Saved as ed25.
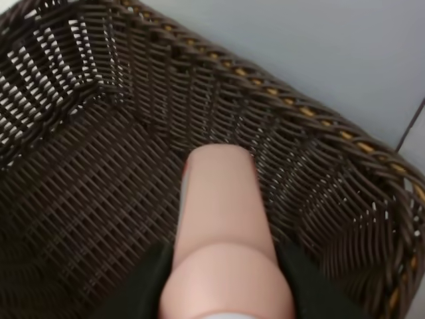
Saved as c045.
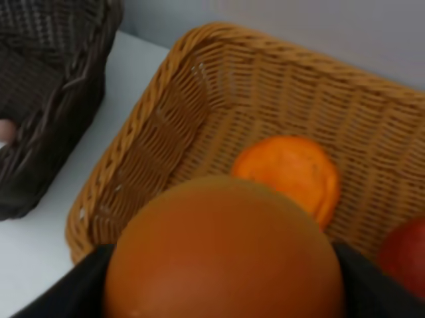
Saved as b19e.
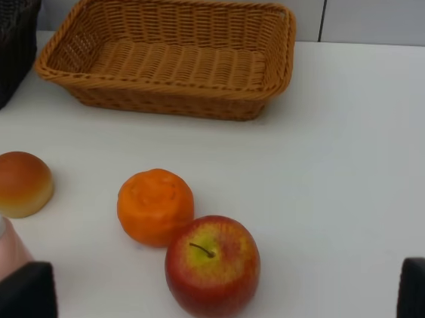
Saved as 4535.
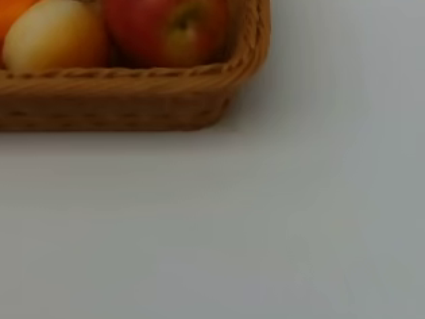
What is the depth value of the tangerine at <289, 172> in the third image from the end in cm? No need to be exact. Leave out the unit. 25
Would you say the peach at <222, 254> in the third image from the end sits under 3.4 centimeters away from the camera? No
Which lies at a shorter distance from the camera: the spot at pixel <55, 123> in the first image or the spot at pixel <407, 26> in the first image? spot at pixel <407, 26> in the first image
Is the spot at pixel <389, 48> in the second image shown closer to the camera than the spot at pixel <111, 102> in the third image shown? Yes
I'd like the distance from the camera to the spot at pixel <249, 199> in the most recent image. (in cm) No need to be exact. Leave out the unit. 52
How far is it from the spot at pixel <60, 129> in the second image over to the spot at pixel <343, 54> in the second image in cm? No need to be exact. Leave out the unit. 20
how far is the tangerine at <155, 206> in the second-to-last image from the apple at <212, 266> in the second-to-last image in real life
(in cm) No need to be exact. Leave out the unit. 9
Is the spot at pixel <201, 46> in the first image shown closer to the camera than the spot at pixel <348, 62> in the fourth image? Yes
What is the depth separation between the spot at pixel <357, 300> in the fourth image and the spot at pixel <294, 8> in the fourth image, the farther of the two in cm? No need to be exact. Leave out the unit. 21
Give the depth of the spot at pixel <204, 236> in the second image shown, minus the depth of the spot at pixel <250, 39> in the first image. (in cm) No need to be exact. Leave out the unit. -25
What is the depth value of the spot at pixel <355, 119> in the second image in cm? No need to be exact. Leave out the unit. 30
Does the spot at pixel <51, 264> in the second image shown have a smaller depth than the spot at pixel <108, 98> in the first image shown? Yes
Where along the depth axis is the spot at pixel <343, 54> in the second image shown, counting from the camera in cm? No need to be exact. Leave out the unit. 29
